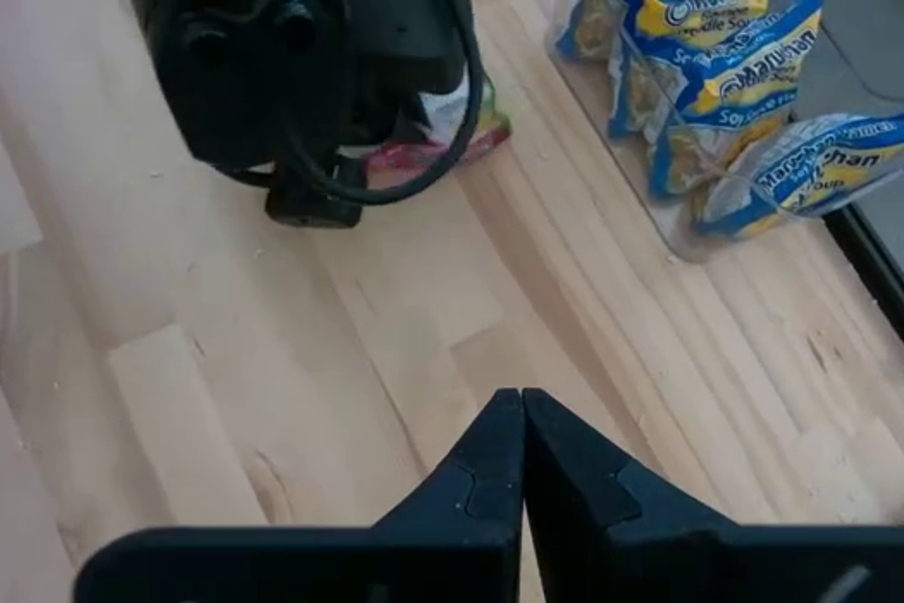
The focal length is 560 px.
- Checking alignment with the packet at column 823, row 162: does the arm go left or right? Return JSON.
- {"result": "right"}
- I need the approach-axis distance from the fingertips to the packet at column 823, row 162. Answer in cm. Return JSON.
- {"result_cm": 28.2}
